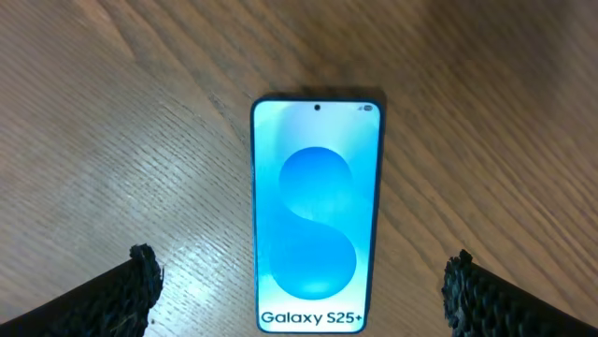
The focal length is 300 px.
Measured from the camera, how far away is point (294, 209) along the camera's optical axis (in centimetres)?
18.3

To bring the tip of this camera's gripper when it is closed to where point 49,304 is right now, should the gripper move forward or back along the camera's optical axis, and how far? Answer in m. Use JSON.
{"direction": "back", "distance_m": 0.030}

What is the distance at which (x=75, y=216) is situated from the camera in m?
0.190

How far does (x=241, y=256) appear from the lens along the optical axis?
201 millimetres

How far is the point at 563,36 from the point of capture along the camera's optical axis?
0.565ft

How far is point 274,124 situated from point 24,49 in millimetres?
143

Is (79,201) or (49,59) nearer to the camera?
(49,59)

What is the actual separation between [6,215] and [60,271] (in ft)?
0.156

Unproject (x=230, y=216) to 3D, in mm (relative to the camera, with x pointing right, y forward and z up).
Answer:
(-45, 193, -30)

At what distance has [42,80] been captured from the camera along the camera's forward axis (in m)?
0.169

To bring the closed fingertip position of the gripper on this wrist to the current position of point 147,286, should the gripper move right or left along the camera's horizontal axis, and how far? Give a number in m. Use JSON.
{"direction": "left", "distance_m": 0.048}

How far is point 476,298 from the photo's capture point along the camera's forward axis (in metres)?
0.082

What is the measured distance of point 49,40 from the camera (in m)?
0.165

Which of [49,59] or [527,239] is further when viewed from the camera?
[527,239]

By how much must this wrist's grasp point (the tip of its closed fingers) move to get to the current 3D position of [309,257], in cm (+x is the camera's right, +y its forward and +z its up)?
(0.7, 9.6, -2.2)

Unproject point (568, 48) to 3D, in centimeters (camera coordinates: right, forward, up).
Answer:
(15.5, 17.4, 7.0)

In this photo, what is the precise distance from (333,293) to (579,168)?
0.582 ft

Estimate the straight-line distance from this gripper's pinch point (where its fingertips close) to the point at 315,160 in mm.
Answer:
91

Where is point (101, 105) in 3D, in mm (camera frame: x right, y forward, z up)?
(-115, 174, 37)

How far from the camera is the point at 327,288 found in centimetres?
19.7

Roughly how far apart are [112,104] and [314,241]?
14.4cm

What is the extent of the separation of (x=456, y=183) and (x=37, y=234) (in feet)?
0.885

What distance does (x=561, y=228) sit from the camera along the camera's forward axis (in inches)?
7.98

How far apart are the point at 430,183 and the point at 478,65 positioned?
74 mm
